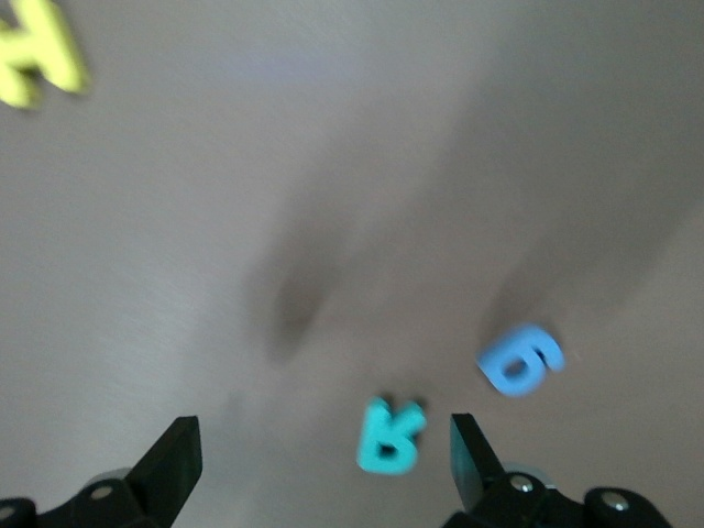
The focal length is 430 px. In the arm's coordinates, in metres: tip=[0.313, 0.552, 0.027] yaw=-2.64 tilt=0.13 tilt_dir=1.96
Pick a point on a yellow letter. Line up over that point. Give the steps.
Yellow letter: pixel (40, 44)
Where the gripper would land: (330, 380)
Gap right in the image: about -0.099 m
Gap up in the image: about 0.140 m
Image right, in the arm's axes = (cos(yaw), sin(yaw)) = (cos(-2.64), sin(-2.64)) = (-0.877, -0.481)
Image up, in the arm's axes = (-sin(yaw), cos(yaw)) = (0.481, -0.877)
Move = gap right * image right + gap up * image up = -0.099 * (-0.877, -0.481) + 0.140 * (0.481, -0.877) = (0.154, -0.075) m
Target = tip + move = (0.313, 0.552) + (0.154, -0.075) = (0.467, 0.477) m
Distance to move = sqrt(0.154^2 + (-0.075)^2) = 0.171 m
Lined up to begin with (within 0.02 m)? 0.171 >= 0.02, so no
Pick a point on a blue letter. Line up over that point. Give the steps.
Blue letter: pixel (387, 451)
Where the gripper would land: (330, 380)
Gap right in the image: about 0.026 m
Gap up in the image: about -0.035 m
Image right, in the arm's axes = (cos(yaw), sin(yaw)) = (cos(-2.64), sin(-2.64)) = (-0.877, -0.481)
Image up, in the arm's axes = (-sin(yaw), cos(yaw)) = (0.481, -0.877)
Move = gap right * image right + gap up * image up = 0.026 * (-0.877, -0.481) + (-0.035) * (0.481, -0.877) = (-0.040, 0.018) m
Target = tip + move = (0.313, 0.552) + (-0.040, 0.018) = (0.273, 0.570) m
Distance to move = sqrt((-0.040)^2 + 0.018^2) = 0.044 m
Lined up to begin with (within 0.02 m)? 0.044 >= 0.02, so no
